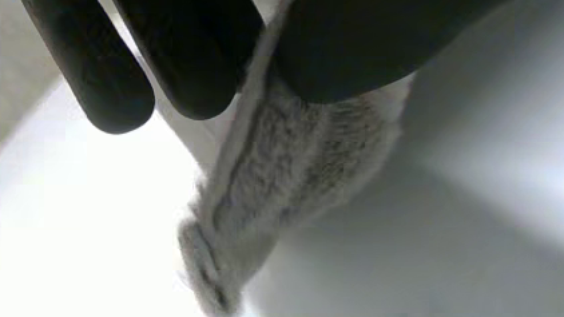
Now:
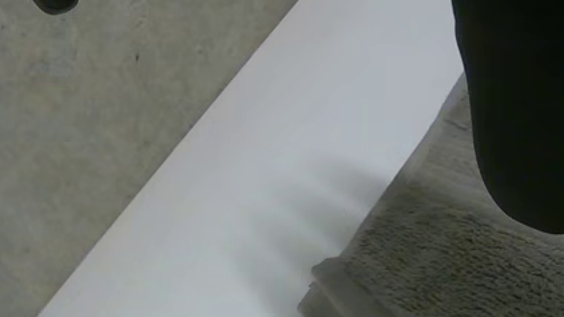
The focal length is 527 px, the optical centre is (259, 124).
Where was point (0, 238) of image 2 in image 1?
out of view
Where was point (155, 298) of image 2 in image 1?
[89, 131]
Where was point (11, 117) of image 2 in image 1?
out of view
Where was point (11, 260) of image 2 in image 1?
out of view
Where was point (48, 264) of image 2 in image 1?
out of view
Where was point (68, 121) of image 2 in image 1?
out of view
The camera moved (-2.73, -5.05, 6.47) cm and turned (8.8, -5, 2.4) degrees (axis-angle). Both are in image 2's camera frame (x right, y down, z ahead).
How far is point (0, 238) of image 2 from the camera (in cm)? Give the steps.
Match in image 1: out of view, so can't triangulate
Depth by eye ≈ 55.8 cm
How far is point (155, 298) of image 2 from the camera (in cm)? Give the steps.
Match in image 1: (89, 131)
Lens distortion: small
With the camera's turn undone = (89, 131) rotated by (-8.8, 5, -2.4) degrees = (139, 218)
Disparity in y = 218 - 298 = -80 px
Pixels from centre = 218 - 124 = 94 px
Depth = (focal length · move down - pixels from centre · move ahead) / disparity = (527 · (-5.05) - 94 · 6.47) / (-80) = (-2661.35 - 608.18) / (-80) = -3269.53 / (-80) = 40.9 cm
